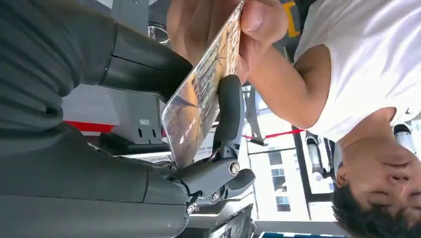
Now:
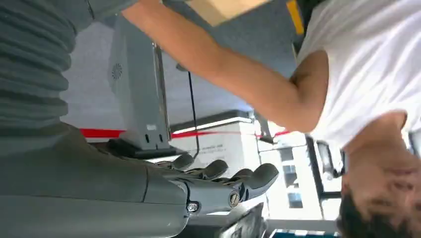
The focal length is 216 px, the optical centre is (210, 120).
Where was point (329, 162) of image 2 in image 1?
[318, 162]
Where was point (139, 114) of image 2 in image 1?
[132, 108]
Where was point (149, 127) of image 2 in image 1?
[142, 121]
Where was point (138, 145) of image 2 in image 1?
[131, 139]
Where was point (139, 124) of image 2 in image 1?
[132, 119]
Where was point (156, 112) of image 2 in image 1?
[149, 108]
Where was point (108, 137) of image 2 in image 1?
[100, 131]
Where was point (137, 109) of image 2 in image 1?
[131, 103]
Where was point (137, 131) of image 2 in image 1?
[130, 126]
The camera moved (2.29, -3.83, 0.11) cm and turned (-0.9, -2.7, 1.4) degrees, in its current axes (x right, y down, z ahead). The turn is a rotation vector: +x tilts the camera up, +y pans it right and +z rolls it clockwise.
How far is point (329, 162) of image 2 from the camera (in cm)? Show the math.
In image 1: (318, 162)
Lens distortion: small
Corrected for the turn = (318, 162) rotated by (0.9, 2.7, -1.4) degrees = (332, 157)
Shift in y = 157 - 162 = -5 px, too small to triangulate
Estimated depth: about 173.0 cm
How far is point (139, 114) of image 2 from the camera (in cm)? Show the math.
In image 1: (132, 108)
Lens distortion: small
Corrected for the turn = (132, 108) rotated by (0.9, 2.7, -1.4) degrees = (143, 107)
Shift in y = 107 - 114 = -7 px, too small to triangulate
Estimated depth: about 114.4 cm
